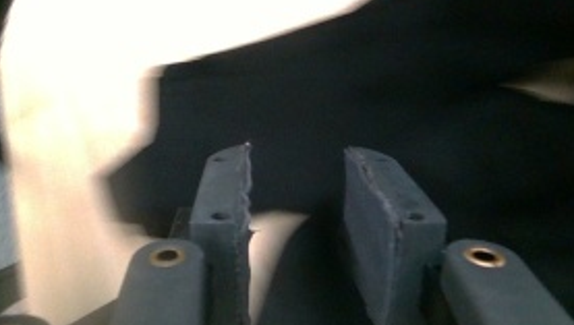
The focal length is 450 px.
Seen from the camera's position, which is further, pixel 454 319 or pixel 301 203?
pixel 301 203

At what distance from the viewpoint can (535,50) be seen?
216mm

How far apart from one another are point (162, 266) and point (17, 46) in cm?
27.9

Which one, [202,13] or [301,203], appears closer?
[301,203]

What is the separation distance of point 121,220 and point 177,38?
11.6 cm

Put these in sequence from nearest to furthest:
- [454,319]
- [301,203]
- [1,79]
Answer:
[454,319] → [301,203] → [1,79]

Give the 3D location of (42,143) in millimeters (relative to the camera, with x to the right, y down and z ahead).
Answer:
(-126, -10, 223)

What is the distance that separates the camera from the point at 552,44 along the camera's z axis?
8.45 inches

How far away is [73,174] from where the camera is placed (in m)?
0.207

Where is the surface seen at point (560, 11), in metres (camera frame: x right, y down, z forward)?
(0.124, -0.069, 0.212)

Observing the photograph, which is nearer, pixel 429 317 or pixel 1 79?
pixel 429 317

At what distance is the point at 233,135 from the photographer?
0.208m

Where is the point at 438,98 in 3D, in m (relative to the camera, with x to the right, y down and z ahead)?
(0.069, -0.030, 0.212)

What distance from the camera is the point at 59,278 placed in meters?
0.176

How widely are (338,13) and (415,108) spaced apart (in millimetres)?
69

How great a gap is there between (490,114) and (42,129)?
22.0cm

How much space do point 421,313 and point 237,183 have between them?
0.041 metres

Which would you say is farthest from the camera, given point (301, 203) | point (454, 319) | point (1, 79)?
point (1, 79)

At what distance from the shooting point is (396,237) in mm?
77

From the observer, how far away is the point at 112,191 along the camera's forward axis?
19.7 cm

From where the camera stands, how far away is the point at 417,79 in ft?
0.708

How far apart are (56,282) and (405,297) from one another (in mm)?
150

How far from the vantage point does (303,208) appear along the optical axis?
7.39 inches
